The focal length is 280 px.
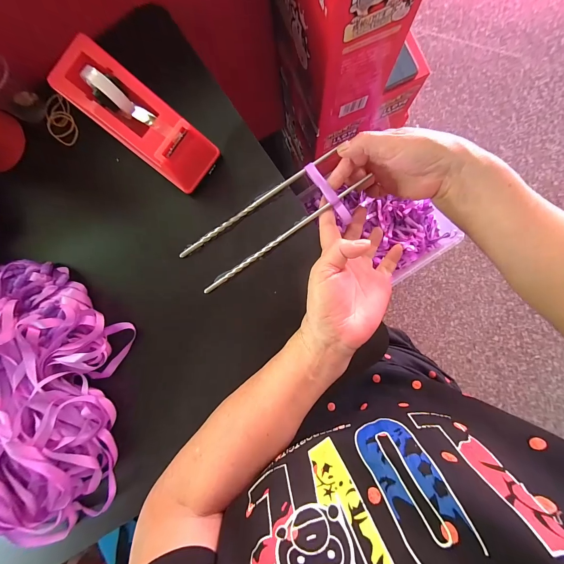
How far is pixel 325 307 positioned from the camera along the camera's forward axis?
24.5 centimetres

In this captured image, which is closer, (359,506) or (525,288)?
(359,506)

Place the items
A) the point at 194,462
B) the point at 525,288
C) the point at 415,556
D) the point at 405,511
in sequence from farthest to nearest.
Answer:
the point at 525,288 > the point at 194,462 > the point at 405,511 > the point at 415,556

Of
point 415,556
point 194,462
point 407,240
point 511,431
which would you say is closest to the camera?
point 415,556

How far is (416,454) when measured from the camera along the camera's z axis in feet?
0.64

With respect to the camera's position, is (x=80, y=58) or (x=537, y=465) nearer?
(x=537, y=465)

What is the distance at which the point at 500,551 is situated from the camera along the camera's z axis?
145 mm

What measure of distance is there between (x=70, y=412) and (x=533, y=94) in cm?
165.5

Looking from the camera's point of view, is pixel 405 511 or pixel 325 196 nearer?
pixel 405 511

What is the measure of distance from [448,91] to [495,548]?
1386 millimetres

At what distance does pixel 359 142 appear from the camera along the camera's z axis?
0.27m

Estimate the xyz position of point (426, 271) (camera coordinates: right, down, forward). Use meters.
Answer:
(0.539, -0.041, 1.031)

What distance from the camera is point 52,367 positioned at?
0.30m

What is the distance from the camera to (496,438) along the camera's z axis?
20.4cm

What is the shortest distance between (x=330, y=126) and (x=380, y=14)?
0.19 meters

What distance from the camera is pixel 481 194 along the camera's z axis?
0.26m

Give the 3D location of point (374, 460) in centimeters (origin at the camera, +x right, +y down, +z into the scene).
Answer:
(7.0, 13.5, 20.9)

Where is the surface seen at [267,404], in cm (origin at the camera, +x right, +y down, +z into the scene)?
(-1.4, 11.4, 25.6)

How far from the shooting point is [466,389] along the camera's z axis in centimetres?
102.4

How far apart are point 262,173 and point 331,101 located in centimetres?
19.1

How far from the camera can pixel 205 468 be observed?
24.7 centimetres

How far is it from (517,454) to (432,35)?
150.0 cm

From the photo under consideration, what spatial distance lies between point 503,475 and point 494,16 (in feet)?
5.40
